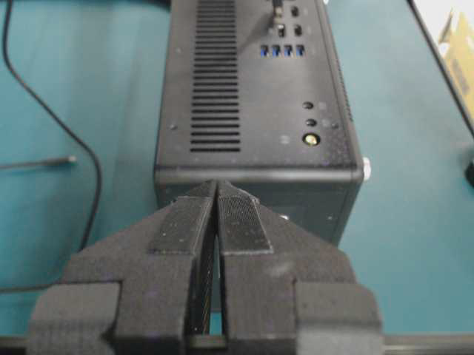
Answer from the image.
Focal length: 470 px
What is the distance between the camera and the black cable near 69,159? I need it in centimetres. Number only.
50.9
